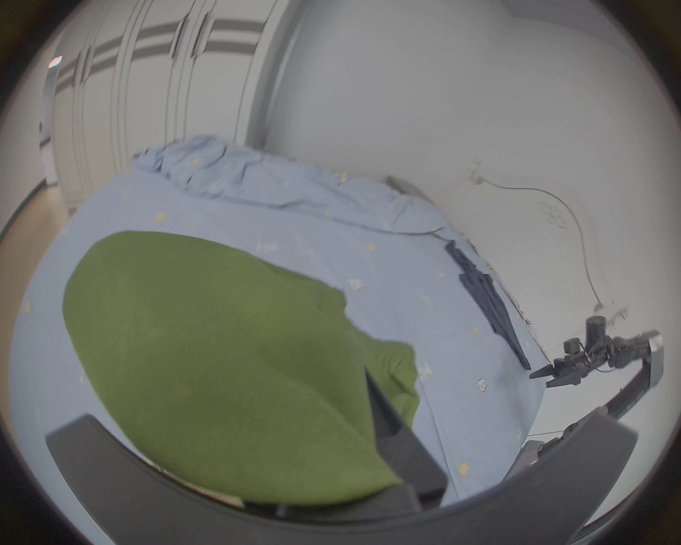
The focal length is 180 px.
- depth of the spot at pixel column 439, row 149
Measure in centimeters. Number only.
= 142.2
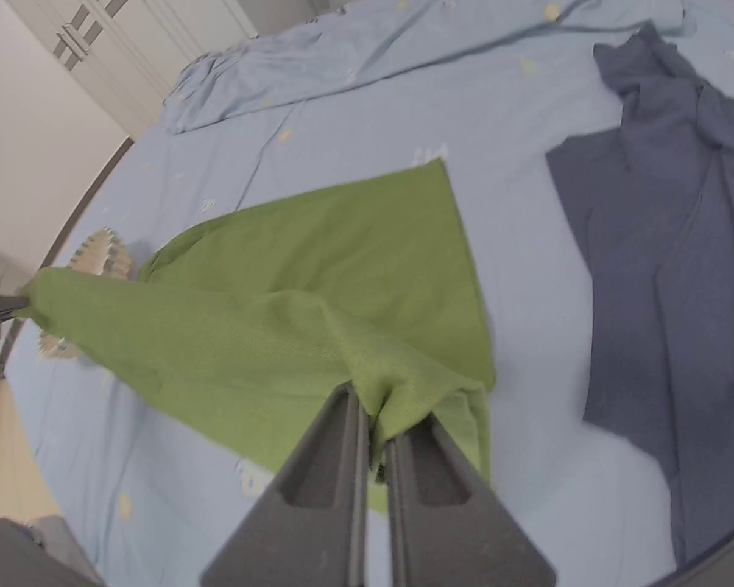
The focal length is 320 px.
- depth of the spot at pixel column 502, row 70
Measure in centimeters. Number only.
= 38.1
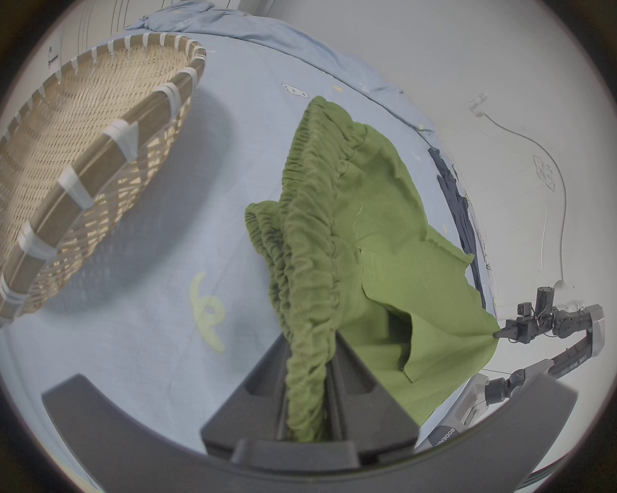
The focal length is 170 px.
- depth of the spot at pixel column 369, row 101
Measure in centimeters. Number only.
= 41.2
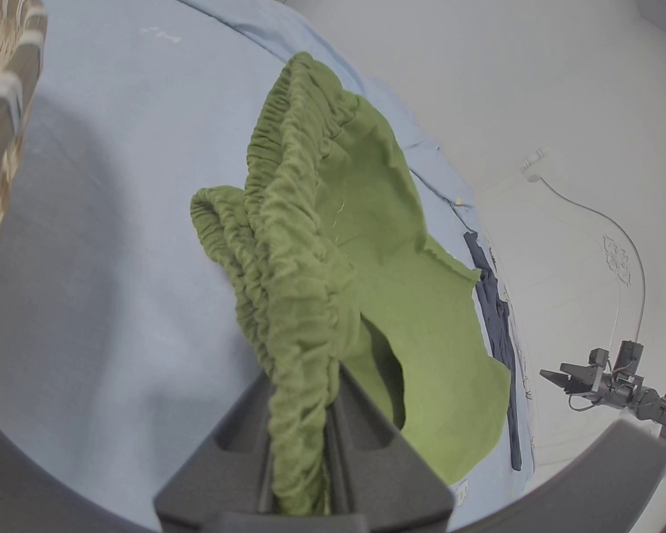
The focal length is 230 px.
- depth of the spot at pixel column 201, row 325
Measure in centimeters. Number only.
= 9.7
